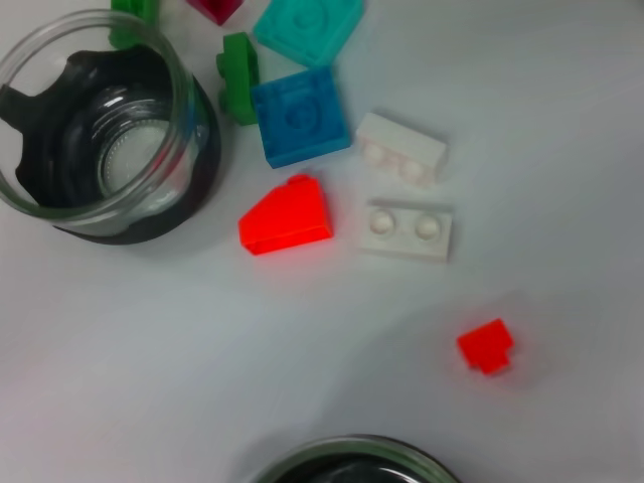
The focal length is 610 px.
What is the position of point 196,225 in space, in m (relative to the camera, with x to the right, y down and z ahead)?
(-0.051, -0.007, 0.240)

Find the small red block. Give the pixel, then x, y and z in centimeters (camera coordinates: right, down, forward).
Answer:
[486,345], at (5.1, 3.3, 19.8)

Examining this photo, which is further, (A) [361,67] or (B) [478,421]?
(A) [361,67]

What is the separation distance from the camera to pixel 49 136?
0.769ft

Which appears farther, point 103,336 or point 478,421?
point 103,336

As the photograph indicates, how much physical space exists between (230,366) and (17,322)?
90 millimetres

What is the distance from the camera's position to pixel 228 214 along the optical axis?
0.238 metres

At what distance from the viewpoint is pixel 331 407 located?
0.211m

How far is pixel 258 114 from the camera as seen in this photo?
235 mm

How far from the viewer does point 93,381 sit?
229 millimetres

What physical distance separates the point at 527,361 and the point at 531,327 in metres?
0.012

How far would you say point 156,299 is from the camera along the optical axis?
0.768 ft

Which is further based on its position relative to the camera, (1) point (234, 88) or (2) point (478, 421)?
(1) point (234, 88)

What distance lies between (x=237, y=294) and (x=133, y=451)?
0.066 m

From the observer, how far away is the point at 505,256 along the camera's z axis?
0.706 feet

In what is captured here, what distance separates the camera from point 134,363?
22.9 centimetres

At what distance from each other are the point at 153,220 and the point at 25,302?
69 millimetres

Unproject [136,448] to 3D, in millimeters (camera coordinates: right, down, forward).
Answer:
(-68, 73, 220)
